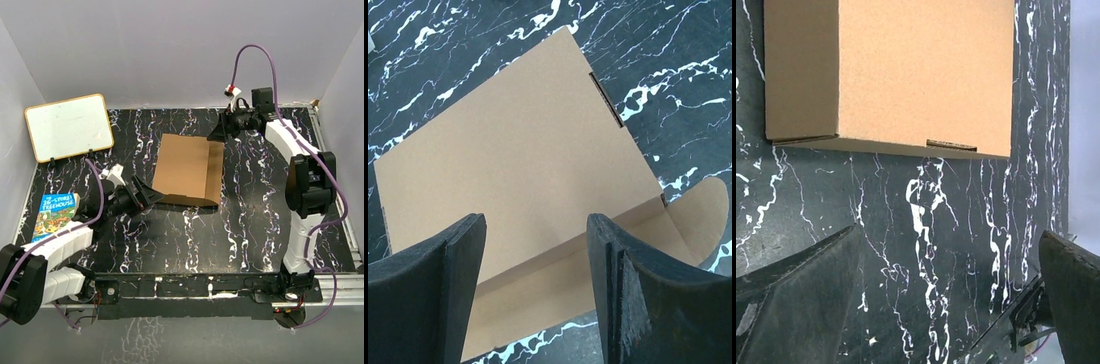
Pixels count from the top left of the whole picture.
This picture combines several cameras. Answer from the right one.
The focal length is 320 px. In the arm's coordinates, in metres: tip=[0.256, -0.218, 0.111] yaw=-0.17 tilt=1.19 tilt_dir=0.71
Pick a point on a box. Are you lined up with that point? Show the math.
Box: at (894, 73)
Where the gripper would land if lowered straight down: (821, 219)
Gap right in the image: about -0.001 m
Gap up in the image: about 0.081 m
Image right, in the arm's axes = (cos(yaw), sin(yaw)) = (cos(-0.17), sin(-0.17)) = (0.986, -0.169)
Image up, in the arm's axes = (-sin(yaw), cos(yaw)) = (0.169, 0.986)
Move = gap right * image right + gap up * image up = -0.001 * (0.986, -0.169) + 0.081 * (0.169, 0.986) = (0.013, 0.080) m
Target = tip + move = (0.256, -0.218) + (0.013, 0.080) = (0.269, -0.138) m
Distance to move = sqrt(0.013^2 + 0.080^2) = 0.081 m
Lined up (within 0.02 m)? 0.081 >= 0.02, so no
